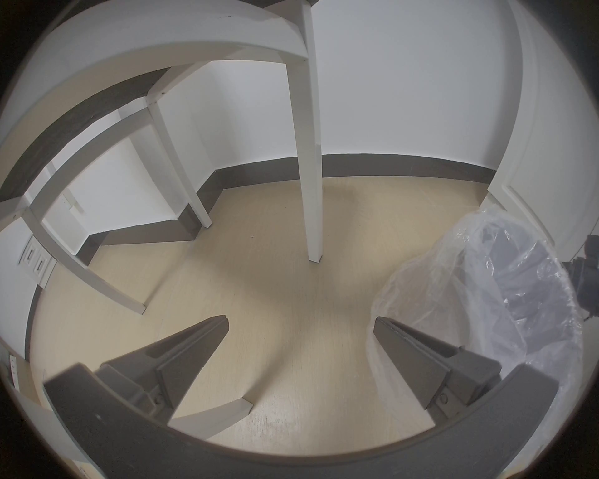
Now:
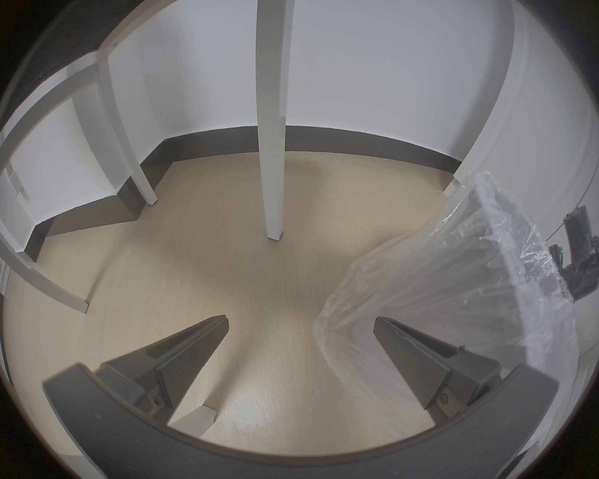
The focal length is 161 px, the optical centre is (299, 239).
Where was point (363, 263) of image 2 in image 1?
[394, 284]
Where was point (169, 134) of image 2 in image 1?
[219, 166]
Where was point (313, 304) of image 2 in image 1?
[346, 319]
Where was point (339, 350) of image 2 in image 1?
[366, 362]
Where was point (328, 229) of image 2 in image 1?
[363, 252]
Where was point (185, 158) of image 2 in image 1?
[233, 185]
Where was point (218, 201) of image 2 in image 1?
[266, 227]
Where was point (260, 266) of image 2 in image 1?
[302, 284]
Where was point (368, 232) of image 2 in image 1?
[400, 255]
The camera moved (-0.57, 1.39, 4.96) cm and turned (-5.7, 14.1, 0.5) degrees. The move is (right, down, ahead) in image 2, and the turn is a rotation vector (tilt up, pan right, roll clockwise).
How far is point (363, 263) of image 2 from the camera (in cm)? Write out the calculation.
Same point in image 1: (394, 284)
Lens distortion: too large to triangulate
Depth by eye ~ 30.5 cm
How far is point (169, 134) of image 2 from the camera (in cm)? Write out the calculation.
Same point in image 1: (219, 166)
Lens distortion: too large to triangulate
Depth by eye ~ 38.5 cm
